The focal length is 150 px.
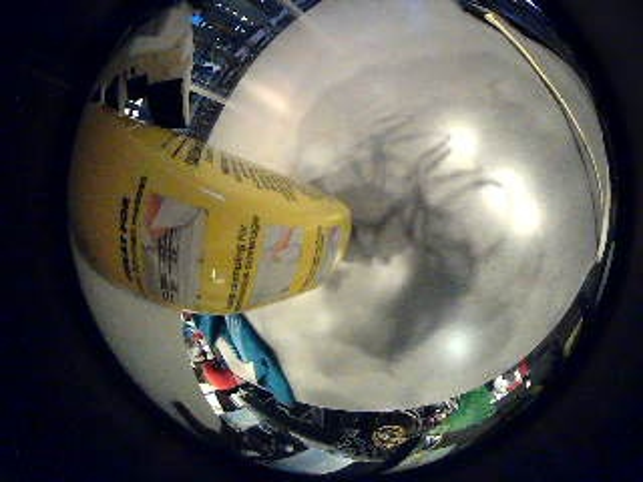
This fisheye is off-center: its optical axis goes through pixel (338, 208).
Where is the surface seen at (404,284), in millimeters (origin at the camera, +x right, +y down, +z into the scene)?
(45, 59, 94)

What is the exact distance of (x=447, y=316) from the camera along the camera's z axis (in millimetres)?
74

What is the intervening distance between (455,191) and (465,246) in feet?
0.120

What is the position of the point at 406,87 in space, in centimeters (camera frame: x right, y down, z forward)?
(6.0, -10.6, 11.3)

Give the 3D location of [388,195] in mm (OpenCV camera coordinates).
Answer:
(35, -4, 110)

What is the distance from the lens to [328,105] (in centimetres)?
15.7

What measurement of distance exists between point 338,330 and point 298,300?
0.052m

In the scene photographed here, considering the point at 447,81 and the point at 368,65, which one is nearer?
the point at 447,81

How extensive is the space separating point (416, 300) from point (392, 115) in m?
0.147

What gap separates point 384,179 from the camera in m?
0.113

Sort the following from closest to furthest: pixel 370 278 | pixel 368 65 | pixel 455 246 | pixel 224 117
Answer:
pixel 455 246 → pixel 370 278 → pixel 368 65 → pixel 224 117

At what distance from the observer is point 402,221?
0.335ft

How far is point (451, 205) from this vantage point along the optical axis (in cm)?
8.7

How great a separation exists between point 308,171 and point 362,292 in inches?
4.88

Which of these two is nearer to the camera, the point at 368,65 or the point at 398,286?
the point at 398,286

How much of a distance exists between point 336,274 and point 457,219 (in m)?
0.101

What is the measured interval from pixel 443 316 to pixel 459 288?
0.93 inches

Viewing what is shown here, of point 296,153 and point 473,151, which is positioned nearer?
point 473,151

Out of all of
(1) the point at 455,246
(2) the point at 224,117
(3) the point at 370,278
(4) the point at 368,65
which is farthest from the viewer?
(2) the point at 224,117

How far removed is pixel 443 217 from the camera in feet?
0.291

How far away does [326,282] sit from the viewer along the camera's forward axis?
124mm

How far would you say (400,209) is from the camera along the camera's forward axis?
104 mm

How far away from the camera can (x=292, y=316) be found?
0.455ft
